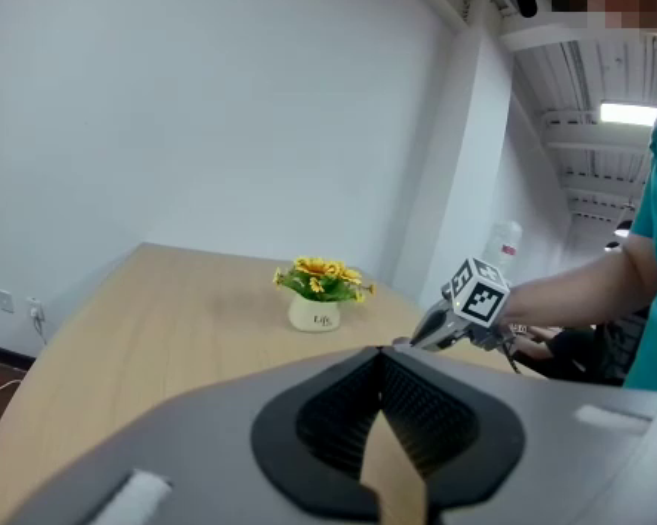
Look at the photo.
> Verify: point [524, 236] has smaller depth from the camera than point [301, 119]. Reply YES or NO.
NO.
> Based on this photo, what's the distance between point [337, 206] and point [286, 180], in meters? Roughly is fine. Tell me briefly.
Somewhere around 0.28 m.
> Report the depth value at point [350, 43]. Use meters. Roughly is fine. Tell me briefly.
Around 0.80 m.
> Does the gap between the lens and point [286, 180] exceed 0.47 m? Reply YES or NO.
YES.
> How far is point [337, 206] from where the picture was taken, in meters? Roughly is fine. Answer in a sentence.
It's about 1.08 m away.
